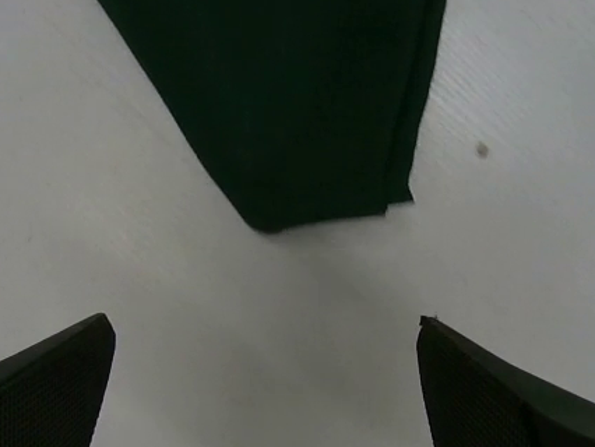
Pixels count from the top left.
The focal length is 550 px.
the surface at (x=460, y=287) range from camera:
27.0 centimetres
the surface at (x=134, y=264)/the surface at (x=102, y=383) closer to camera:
The surface at (x=102, y=383)
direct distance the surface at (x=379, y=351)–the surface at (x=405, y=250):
5.3 centimetres
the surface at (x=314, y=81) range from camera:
25.9 centimetres
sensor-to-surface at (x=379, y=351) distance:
27.6 centimetres
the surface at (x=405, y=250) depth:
27.0 centimetres
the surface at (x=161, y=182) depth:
27.5 centimetres
